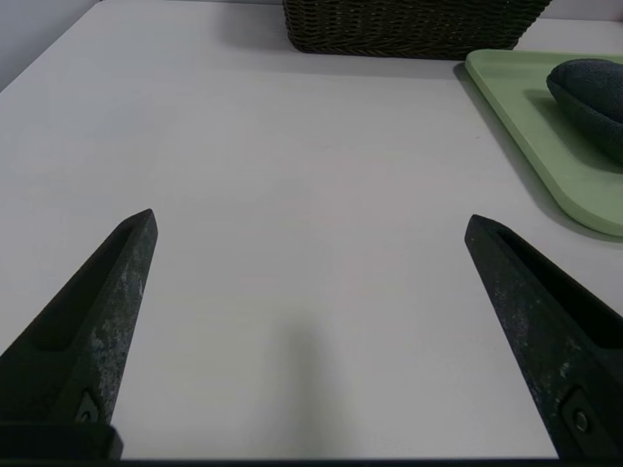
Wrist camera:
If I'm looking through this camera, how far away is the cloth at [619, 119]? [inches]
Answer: 12.2 inches.
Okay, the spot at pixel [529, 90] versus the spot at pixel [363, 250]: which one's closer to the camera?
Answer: The spot at pixel [363, 250].
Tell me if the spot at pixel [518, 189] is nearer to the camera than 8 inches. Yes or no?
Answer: No.
